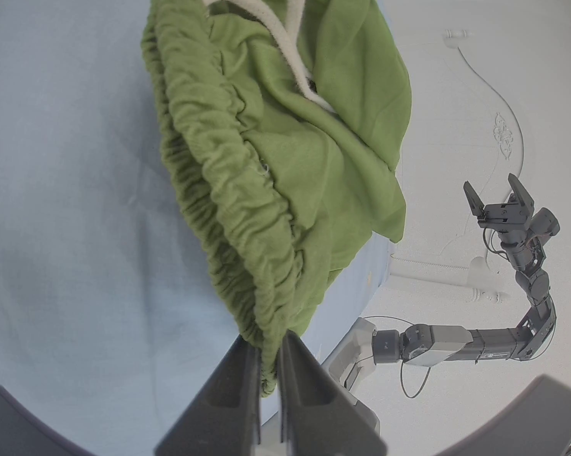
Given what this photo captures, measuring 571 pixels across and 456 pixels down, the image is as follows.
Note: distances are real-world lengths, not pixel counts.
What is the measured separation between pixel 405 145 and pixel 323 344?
955 millimetres

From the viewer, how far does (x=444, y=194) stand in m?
0.733

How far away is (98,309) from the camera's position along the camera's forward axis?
48 mm

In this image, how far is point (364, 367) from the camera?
387 millimetres

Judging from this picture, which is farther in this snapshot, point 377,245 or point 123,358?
point 377,245

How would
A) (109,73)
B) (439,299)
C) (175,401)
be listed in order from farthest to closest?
1. (439,299)
2. (175,401)
3. (109,73)

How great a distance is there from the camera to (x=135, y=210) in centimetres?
6.3

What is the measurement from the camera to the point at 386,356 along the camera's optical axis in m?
0.391

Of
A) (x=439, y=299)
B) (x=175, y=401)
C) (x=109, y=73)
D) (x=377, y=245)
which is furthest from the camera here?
(x=439, y=299)

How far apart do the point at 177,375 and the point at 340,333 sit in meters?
0.323

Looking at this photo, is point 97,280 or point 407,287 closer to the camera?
point 97,280

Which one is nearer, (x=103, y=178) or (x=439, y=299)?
(x=103, y=178)

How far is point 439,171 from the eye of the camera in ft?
2.452

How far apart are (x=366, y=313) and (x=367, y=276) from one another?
6.74 inches

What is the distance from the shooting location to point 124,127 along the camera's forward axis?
0.180 feet

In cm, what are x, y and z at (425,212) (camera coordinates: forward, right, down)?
(77.8, 61.6, -6.7)

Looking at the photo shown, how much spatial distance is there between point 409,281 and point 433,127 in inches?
28.44

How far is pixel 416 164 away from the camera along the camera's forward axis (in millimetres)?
805

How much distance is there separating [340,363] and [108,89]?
16.73 inches

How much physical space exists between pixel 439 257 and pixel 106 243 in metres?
1.004

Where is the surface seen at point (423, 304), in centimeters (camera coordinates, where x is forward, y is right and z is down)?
(72.0, 58.5, 31.7)

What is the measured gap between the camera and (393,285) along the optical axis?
0.816m

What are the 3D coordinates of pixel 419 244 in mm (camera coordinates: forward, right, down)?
(788, 590, 73)
